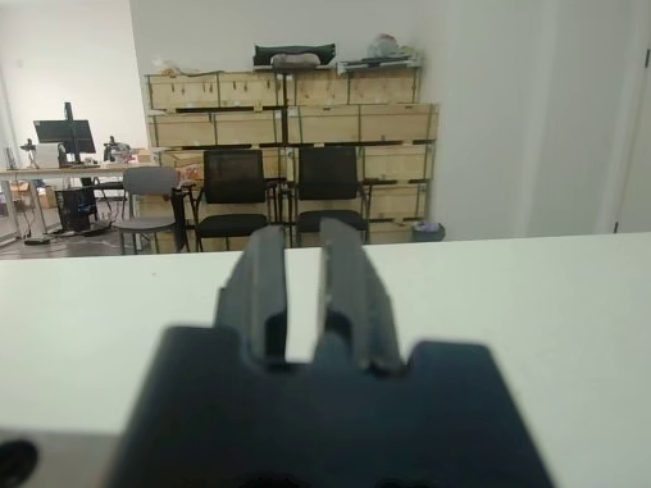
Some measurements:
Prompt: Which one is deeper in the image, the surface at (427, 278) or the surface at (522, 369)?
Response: surface at (427, 278)

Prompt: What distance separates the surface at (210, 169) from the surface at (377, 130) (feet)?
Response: 3.9

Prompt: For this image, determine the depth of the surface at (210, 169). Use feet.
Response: 8.5

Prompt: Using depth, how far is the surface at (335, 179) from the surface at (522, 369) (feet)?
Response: 7.8

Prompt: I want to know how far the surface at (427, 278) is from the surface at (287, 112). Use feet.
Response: 8.0

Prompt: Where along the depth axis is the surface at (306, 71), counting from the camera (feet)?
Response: 8.8

